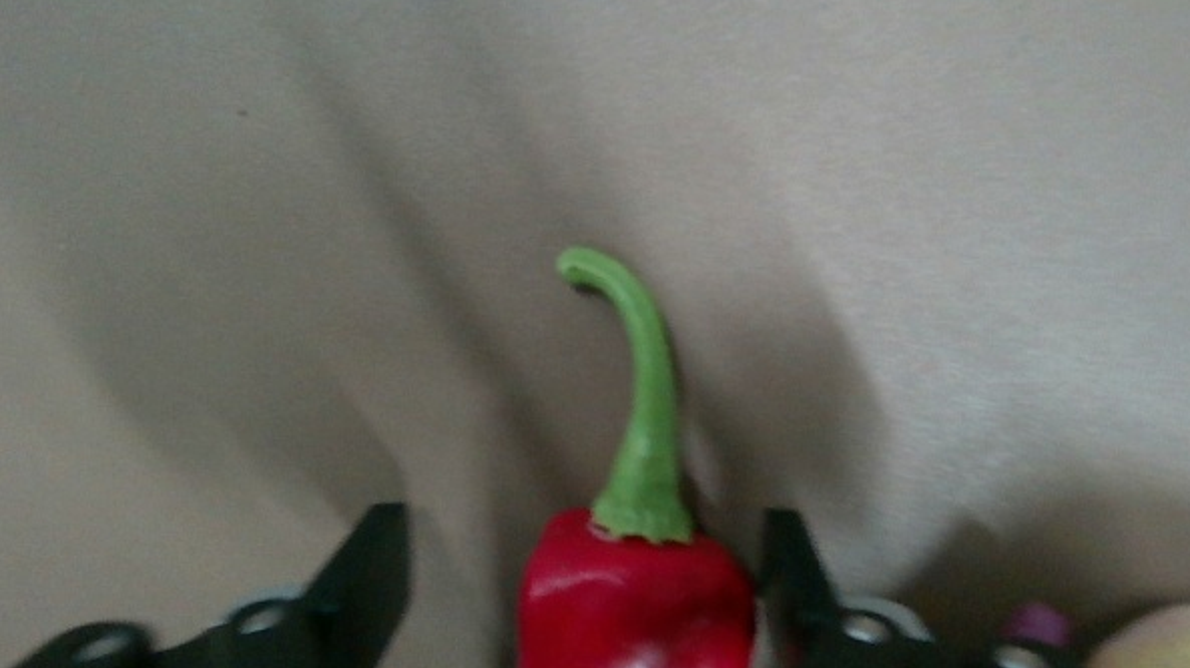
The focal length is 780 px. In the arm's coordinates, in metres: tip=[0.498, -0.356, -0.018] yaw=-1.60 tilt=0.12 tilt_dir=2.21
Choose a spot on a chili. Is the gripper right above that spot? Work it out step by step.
Chili: pixel (631, 638)
Where the gripper would land: (583, 569)
Error right in the picture ≈ 0.014 m
Error up in the picture ≈ 0.010 m, ignoring height (the point only appears below the landing spot because of the viewpoint)
Picture right, in the arm's axes = (cos(yaw), sin(yaw)) = (cos(-1.60), sin(-1.60)) = (-0.029, -1.000)
Picture up, in the arm's axes = (-sin(yaw), cos(yaw)) = (1.000, -0.029)
Move = error right × picture right + error up × picture up = 0.014 × (-0.029, -1.000) + 0.010 × (1.000, -0.029) = (0.010, -0.014) m
Goal = tip + move = (0.498, -0.356) + (0.010, -0.014) = (0.508, -0.370) m
Length of the move = √(0.010² + (-0.014)²) = 0.017 m
Lined up (within 0.02 m)? 0.017 < 0.02, so yes
